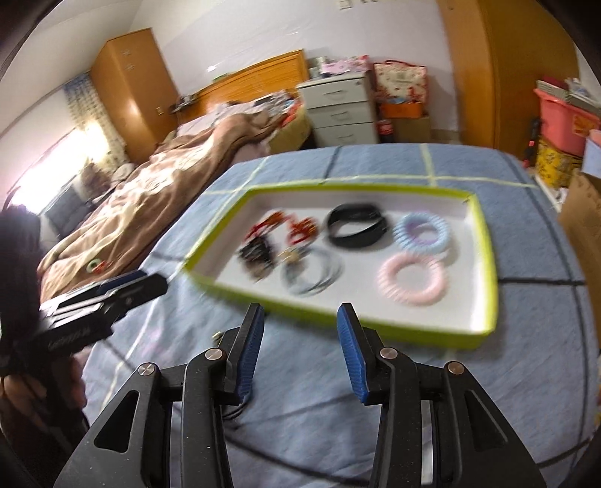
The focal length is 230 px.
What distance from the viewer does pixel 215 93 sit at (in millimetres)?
1633

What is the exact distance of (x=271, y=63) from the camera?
130.8 cm

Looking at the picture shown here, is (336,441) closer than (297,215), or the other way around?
(336,441)

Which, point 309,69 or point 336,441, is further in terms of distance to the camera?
point 309,69

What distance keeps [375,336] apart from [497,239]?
191 mm

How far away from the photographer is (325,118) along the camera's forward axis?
1.204 metres

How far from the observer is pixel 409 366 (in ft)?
0.221

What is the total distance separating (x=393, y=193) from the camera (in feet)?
0.738

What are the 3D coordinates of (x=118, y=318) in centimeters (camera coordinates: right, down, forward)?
(-11.8, 4.4, 11.2)

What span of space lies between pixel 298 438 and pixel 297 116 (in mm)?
1405

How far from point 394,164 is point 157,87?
8.268ft

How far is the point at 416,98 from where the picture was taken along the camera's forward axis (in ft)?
3.675

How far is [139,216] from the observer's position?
2.032 feet

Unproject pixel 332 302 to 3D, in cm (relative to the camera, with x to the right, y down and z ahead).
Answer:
(2.7, 4.1, 18.5)

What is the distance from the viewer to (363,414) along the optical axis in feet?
0.389

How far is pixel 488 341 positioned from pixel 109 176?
298.0 centimetres

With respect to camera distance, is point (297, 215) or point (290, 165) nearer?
point (297, 215)
